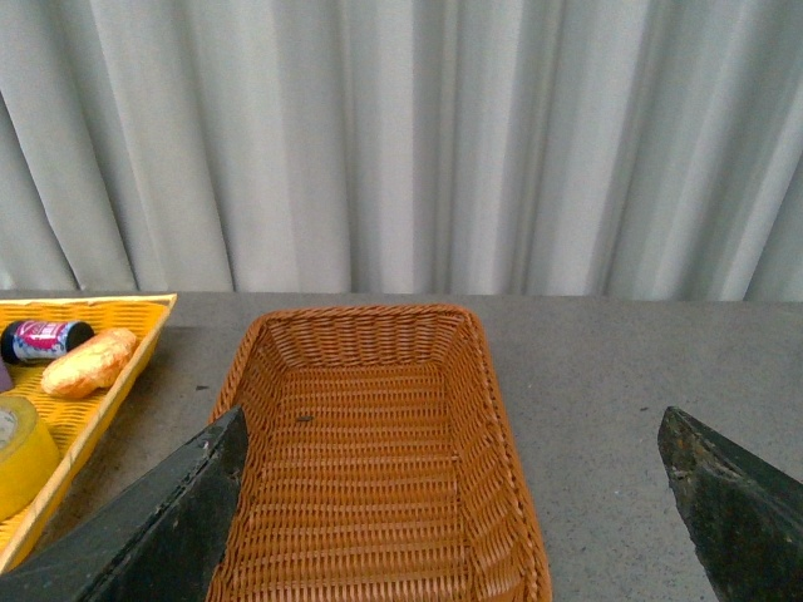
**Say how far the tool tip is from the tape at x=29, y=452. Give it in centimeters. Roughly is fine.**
~44 cm

